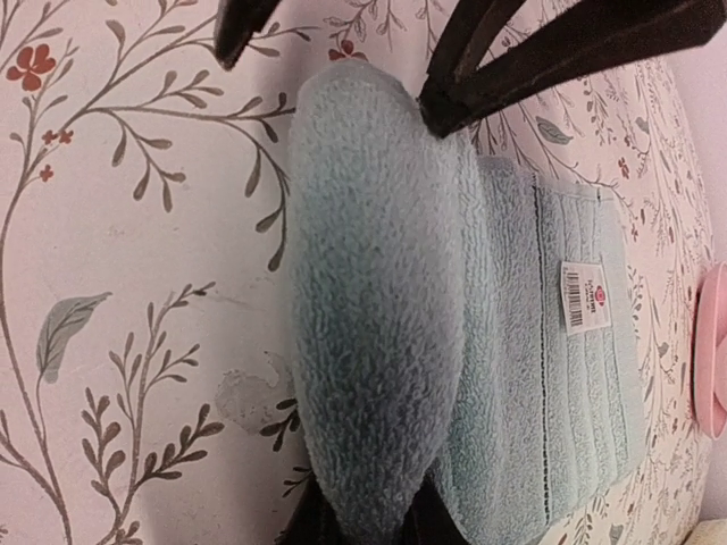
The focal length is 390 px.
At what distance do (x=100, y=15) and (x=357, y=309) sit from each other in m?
0.12

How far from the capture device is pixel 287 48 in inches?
4.37

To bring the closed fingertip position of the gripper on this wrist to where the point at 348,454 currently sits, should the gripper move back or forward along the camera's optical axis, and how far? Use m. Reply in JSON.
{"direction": "back", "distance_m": 0.029}

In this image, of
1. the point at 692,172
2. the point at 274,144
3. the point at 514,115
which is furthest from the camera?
the point at 692,172

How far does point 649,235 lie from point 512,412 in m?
0.21

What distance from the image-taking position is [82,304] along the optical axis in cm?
7.8

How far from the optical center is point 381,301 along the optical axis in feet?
0.23

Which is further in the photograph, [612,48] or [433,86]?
[433,86]

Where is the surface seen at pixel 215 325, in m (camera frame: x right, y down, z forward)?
(-0.039, 0.014, 0.094)

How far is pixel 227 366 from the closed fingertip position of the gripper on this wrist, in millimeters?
46

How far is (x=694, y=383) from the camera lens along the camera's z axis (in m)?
0.27

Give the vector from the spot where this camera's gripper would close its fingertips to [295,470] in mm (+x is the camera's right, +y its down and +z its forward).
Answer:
(-21, 5, 6)

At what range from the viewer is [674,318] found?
0.25 m

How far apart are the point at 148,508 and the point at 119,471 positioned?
0.01m

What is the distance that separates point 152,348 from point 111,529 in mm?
54

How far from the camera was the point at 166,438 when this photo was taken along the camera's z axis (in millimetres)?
84

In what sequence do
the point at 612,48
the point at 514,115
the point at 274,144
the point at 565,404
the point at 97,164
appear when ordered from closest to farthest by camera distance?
the point at 612,48
the point at 97,164
the point at 274,144
the point at 565,404
the point at 514,115

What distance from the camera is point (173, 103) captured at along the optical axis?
9.3 cm

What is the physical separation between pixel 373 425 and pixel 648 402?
0.26 metres

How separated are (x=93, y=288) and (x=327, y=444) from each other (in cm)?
6.8

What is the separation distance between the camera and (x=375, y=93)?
0.265 feet

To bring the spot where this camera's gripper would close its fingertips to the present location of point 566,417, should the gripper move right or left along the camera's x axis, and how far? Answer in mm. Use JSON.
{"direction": "right", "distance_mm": 80}

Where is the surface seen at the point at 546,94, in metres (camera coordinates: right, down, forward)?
(0.099, -0.095, 0.180)

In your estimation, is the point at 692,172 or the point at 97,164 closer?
the point at 97,164

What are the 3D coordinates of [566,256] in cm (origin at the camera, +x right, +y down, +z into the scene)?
(8.6, -0.6, 15.0)

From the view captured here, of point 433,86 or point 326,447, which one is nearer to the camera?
point 326,447

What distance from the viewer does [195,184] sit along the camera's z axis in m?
0.10
